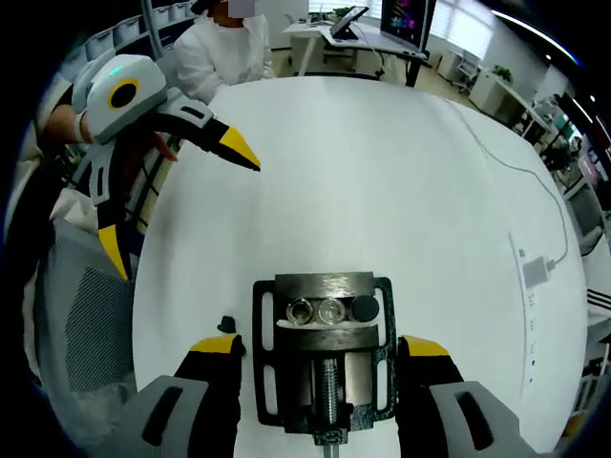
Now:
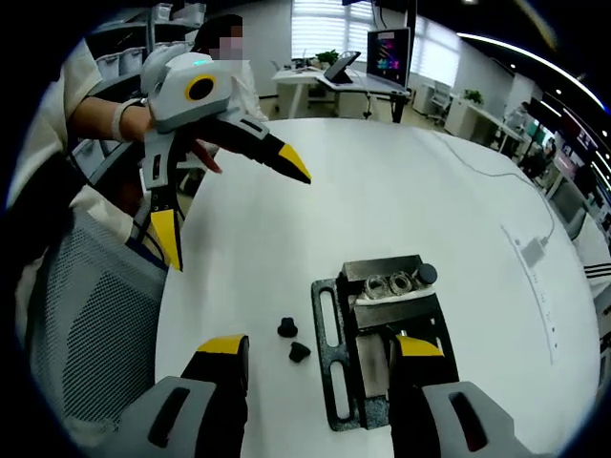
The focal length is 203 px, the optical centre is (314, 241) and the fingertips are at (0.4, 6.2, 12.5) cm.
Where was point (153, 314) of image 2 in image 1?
[130, 294]
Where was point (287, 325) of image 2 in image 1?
[226, 323]
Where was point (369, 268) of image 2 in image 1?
[302, 286]
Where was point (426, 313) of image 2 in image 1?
[359, 346]
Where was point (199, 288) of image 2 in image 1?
[164, 277]
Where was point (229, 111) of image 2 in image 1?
[170, 100]
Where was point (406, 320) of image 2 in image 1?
[334, 350]
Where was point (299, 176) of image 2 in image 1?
[246, 163]
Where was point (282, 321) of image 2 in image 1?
[222, 319]
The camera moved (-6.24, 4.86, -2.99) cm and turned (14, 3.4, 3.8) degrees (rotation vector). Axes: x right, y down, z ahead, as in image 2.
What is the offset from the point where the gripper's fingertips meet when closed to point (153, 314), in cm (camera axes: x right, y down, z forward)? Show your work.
Match in image 1: (130, 294)
Lens distortion: too large to triangulate
Estimated depth: about 18.6 cm
Right of the camera: about -20.6 cm
Down from the camera: about 9.3 cm
From the fingertips = (right, down, depth) - fingertips = (-20.6, 9.3, 18.6) - (0.4, 6.2, 12.5) = (-21.0, 3.1, 6.1) cm
If I closed now, would that point be between the fingertips? no
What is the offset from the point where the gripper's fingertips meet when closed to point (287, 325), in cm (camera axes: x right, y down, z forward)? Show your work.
Match in image 1: (226, 323)
Lens distortion: too large to triangulate
Estimated depth: about 17.1 cm
Right of the camera: about -2.4 cm
Down from the camera: about 7.5 cm
From the fingertips = (right, down, depth) - fingertips = (-2.4, 7.5, 17.1) - (0.4, 6.2, 12.5) = (-2.8, 1.3, 4.6) cm
If I closed now, would that point be between the fingertips? no
